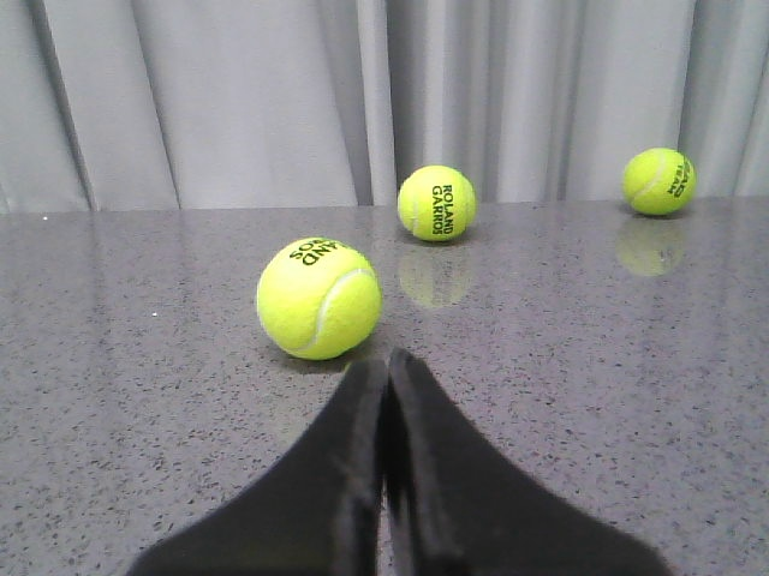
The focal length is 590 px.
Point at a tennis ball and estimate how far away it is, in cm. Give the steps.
Pixel: (319, 298)
Edges: (274, 342), (363, 254)
Size in the image = sqrt((363 - 274)^2 + (342 - 254)^2) = 125 px
Real size ≈ 6.8 cm
Distance = focal length * real size / size in the image = 590 * 6.8 / 125 = 32.1 cm
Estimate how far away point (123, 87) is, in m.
0.61
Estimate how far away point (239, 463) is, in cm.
25.5
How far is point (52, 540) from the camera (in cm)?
21.8
